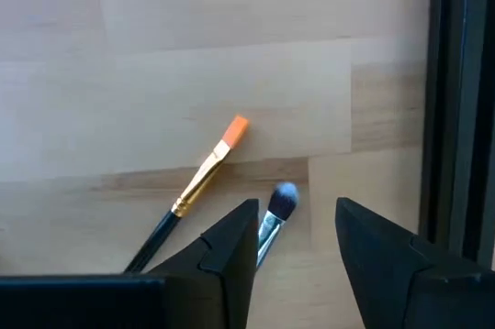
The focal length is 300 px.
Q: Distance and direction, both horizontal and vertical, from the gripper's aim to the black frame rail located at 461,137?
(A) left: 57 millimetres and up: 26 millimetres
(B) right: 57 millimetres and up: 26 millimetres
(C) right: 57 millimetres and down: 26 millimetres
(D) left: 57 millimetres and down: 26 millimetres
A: B
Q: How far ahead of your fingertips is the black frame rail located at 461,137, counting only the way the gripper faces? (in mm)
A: 8 millimetres.
